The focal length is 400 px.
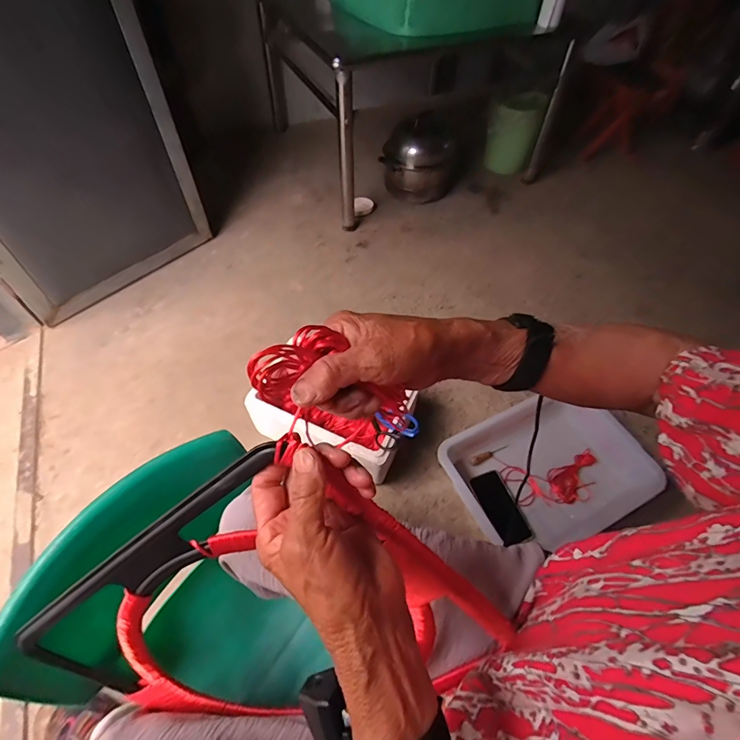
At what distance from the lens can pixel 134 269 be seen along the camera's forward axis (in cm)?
128.0

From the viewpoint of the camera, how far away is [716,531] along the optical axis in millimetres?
246

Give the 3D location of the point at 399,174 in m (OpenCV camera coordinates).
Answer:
(0.113, -0.754, 1.539)

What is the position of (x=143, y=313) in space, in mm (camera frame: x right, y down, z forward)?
(-696, -173, 1226)

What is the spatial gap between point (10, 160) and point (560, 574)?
1.357 metres

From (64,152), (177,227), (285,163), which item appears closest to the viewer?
(64,152)

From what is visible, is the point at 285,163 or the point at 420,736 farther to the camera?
the point at 285,163

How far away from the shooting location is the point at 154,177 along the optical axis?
120.5 centimetres

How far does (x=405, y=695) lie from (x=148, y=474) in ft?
1.081

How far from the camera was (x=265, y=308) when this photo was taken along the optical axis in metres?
1.318

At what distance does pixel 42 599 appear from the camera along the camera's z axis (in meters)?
0.353

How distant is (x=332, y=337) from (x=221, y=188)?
7.142ft

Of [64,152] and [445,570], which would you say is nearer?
[445,570]

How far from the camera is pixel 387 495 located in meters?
0.919

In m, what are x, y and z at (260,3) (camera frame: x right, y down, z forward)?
(-0.443, -1.480, 1.612)

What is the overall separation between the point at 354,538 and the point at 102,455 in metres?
0.938

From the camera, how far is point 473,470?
0.939 metres

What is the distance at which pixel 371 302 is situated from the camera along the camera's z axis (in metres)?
1.366

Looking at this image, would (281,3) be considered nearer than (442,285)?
No

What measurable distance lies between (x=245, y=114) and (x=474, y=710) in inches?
88.25

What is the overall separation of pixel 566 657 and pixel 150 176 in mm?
1441

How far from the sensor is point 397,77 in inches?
52.84

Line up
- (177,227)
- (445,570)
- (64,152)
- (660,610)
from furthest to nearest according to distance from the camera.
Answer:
(177,227) → (64,152) → (445,570) → (660,610)
